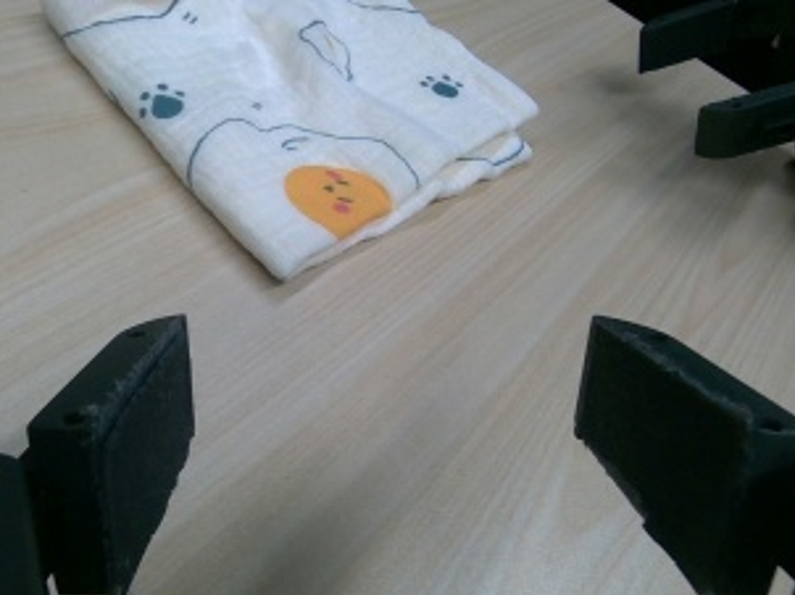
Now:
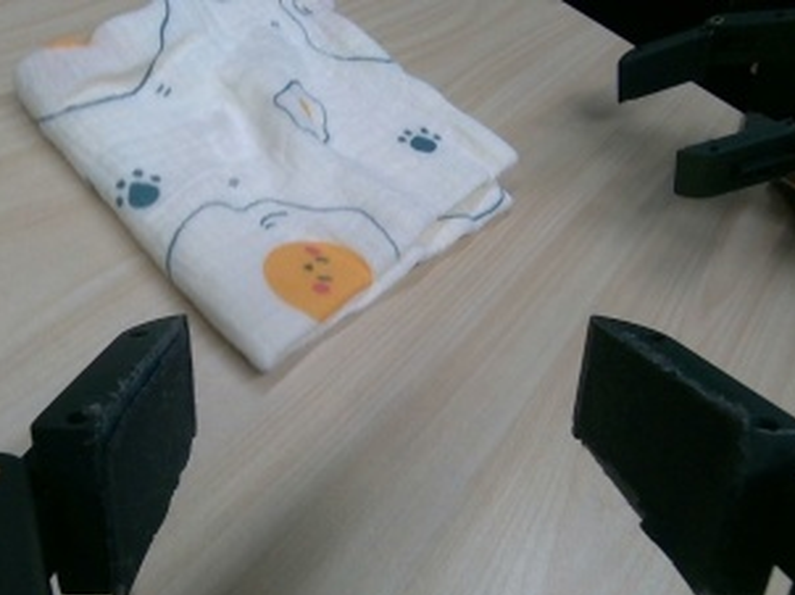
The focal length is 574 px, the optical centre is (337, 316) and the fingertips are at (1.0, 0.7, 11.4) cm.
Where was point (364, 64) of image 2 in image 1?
[389, 13]
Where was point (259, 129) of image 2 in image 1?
[283, 62]
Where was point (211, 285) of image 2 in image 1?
[232, 192]
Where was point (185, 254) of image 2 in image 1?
[207, 162]
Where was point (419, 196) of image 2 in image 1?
[441, 134]
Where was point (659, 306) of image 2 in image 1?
[675, 263]
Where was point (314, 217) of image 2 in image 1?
[336, 143]
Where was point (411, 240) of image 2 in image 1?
[432, 173]
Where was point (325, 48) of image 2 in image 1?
out of view
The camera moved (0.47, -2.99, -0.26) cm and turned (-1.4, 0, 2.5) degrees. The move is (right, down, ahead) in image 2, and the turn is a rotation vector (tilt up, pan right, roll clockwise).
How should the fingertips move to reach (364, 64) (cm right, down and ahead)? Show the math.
Match in image 1: (389, 13)
Lens distortion: small
Corrected for the turn = (389, 13) rotated by (1.4, 0, -2.5) degrees = (376, -7)
Disparity in y = -7 - 64 = -71 px
Pixels from centre = -7 - 316 = -323 px
Depth = (focal length * move down - pixels from centre * move ahead) / disparity = (574 * (-2.99) - (-323) * (-0.26)) / (-71) = (-1716.26 - 83.98) / (-71) = -1800.24 / (-71) = 25.4 cm
Right of the camera = (x - centre x) * depth / focal length = (364 - 337) * 25.4 / 574 = 1.2 cm
Down from the camera = (y - centre y) * depth / focal length = (64 - 316) * 25.4 / 574 = -11.2 cm
Offset = (right, down, depth) - fingertips = (1.2, -11.2, 25.4) - (1.0, 0.7, 11.4) = (0.2, -11.9, 14.0) cm
Is that point where the fingertips would close? no
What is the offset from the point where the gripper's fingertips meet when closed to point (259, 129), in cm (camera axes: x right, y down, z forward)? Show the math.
Match in image 1: (283, 62)
Lens distortion: small
Corrected for the turn = (283, 62) rotated by (1.4, 0, -2.5) degrees = (271, 48)
Disparity in y = 48 - 129 = -81 px
Pixels from centre = 48 - 316 = -268 px
Depth = (focal length * move down - pixels from centre * move ahead) / disparity = (574 * (-2.99) - (-268) * (-0.26)) / (-81) = (-1716.26 - 69.68) / (-81) = -1785.94 / (-81) = 22.0 cm
Right of the camera = (x - centre x) * depth / focal length = (259 - 337) * 22.0 / 574 = -3.0 cm
Down from the camera = (y - centre y) * depth / focal length = (129 - 316) * 22.0 / 574 = -7.2 cm
Offset = (right, down, depth) - fingertips = (-3.0, -7.2, 22.0) - (1.0, 0.7, 11.4) = (-4.0, -7.9, 10.6) cm
Is that point where the fingertips would close? no
